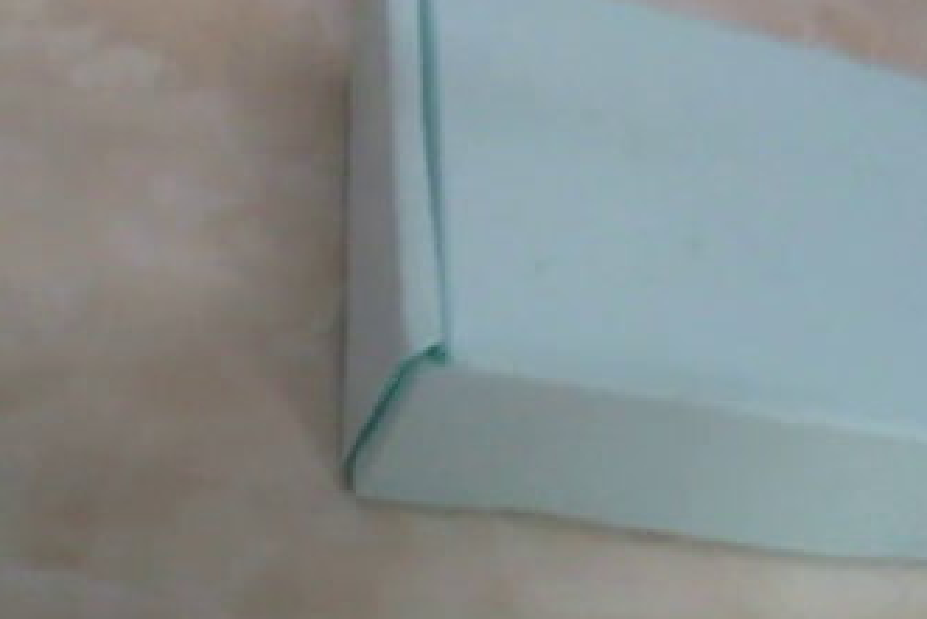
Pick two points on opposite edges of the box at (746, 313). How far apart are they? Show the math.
Real span ≈ 11.0 cm
Opposite edges: (719, 538), (780, 43)
Apparent span = √((780 - 719)² + (538 - 43)²) = 499 px
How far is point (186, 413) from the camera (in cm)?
19.5
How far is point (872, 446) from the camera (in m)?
0.193
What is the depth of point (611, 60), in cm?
22.8
